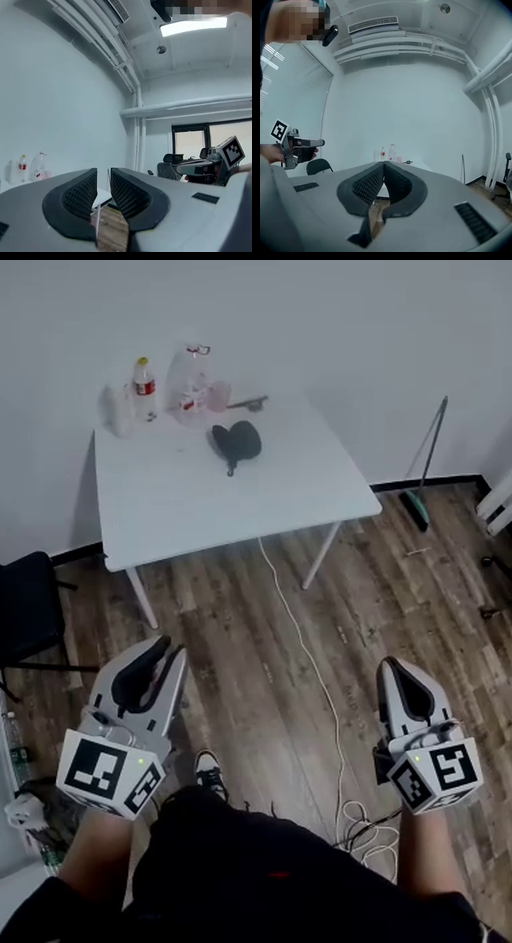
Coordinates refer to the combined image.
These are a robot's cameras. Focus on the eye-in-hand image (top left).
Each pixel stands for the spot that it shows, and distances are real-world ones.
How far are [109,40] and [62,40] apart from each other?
0.777m

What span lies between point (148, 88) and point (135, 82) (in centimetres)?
47.2

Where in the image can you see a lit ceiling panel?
[194, 25]

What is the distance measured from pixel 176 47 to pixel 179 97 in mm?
1243

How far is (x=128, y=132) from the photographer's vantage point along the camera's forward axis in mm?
2637

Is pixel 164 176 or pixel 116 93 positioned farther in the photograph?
pixel 116 93

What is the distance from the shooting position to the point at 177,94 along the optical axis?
2.304 metres

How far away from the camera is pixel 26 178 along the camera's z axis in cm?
50.7

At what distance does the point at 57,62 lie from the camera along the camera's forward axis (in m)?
0.866

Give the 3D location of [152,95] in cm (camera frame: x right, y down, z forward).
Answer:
(71.9, -79.2, 250.3)

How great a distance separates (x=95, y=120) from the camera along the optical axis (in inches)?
59.51

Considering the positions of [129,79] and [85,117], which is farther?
[129,79]

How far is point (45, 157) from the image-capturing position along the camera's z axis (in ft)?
2.215

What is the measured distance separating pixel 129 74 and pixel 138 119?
116.4cm

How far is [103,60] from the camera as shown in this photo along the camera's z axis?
1.896 meters

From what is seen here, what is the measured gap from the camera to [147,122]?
2550 millimetres

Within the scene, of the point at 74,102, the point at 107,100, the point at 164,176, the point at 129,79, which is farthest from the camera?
the point at 129,79

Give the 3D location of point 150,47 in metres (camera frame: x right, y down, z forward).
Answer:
(0.692, -1.888, 1.953)
